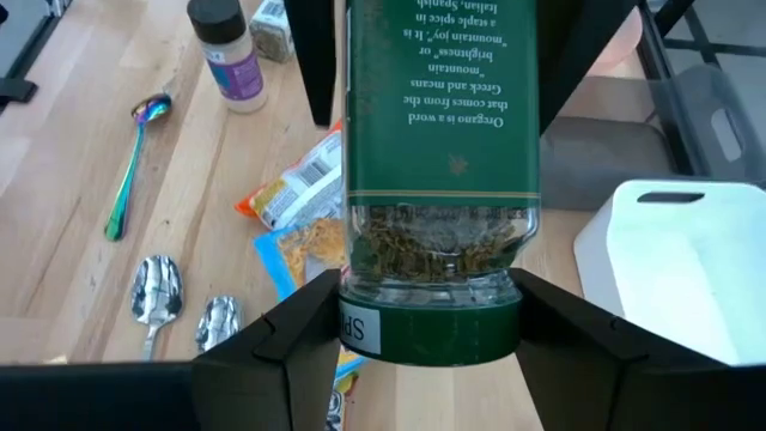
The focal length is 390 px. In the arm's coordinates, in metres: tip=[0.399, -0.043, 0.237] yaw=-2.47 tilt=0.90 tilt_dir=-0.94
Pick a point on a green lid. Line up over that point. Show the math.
Green lid: pixel (418, 333)
Spot straight below the gripper: (422, 284)
Error right in the image ≈ -0.005 m
Error up in the image ≈ -0.020 m
Image right, in the arm's axes = (cos(yaw), sin(yaw)) = (cos(-2.47), sin(-2.47)) = (-0.783, -0.622)
Image up, in the arm's axes = (-sin(yaw), cos(yaw)) = (0.622, -0.783)
Move = error right · image right + error up · image up = -0.005 · (-0.783, -0.622) + (-0.020) · (0.622, -0.783) = (-0.009, 0.019) m
New position = tip + move = (0.399, -0.043) + (-0.009, 0.019) = (0.390, -0.024) m
Distance to move = √((-0.009)² + 0.019²) = 0.021 m
Lined up to begin with (within 0.02 m)? 0.021 ≥ 0.02, so no
